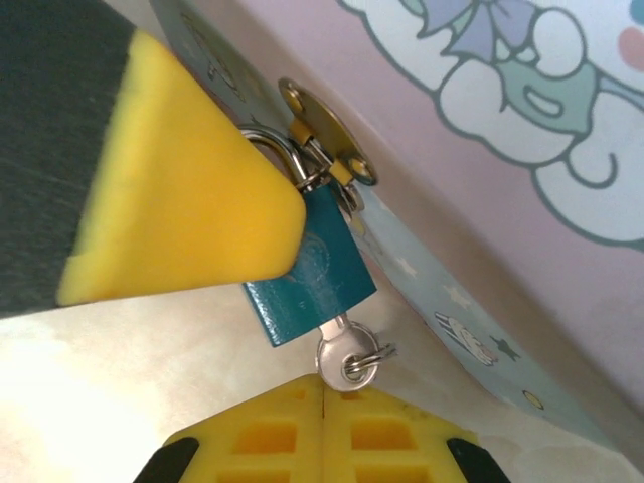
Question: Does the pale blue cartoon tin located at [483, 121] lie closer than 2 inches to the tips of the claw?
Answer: no

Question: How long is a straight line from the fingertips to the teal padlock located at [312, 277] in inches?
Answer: 1.2 inches

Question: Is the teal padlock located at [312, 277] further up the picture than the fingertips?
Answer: yes

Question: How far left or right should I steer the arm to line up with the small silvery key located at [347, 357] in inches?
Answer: 0.2 inches to the right

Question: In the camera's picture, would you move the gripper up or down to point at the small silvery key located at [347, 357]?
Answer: up

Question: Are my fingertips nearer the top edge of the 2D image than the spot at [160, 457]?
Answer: yes

